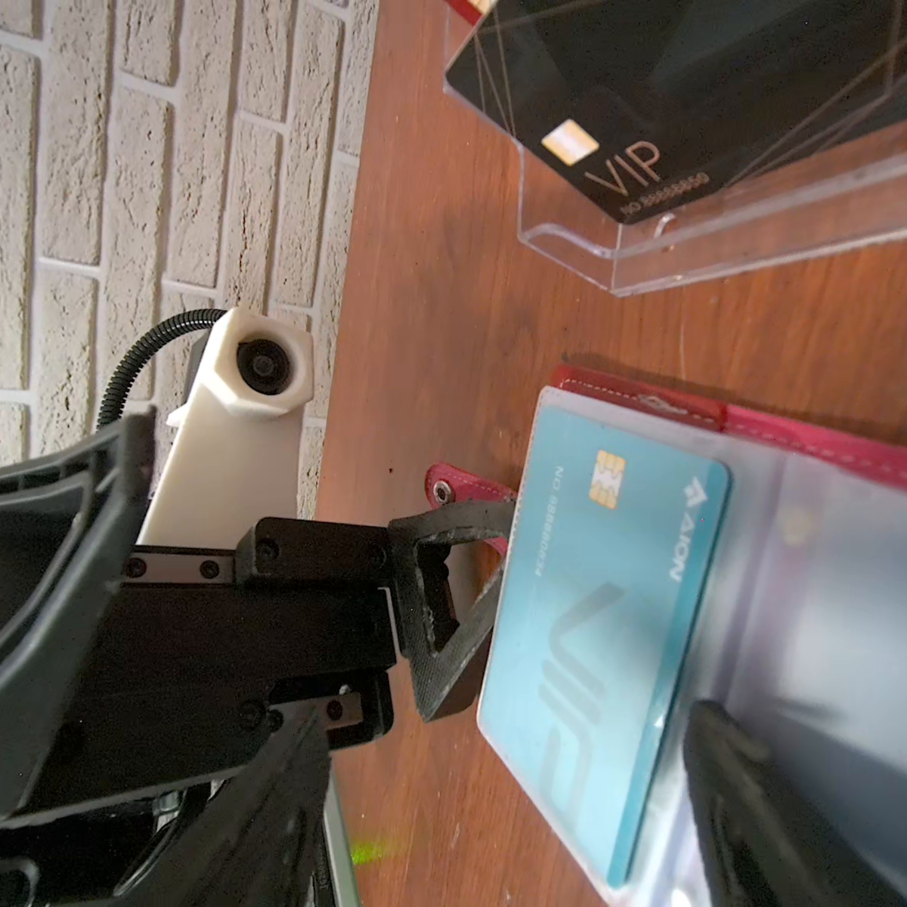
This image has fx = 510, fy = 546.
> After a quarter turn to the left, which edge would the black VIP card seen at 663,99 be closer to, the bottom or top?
top
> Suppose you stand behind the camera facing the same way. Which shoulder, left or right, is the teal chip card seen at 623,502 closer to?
right
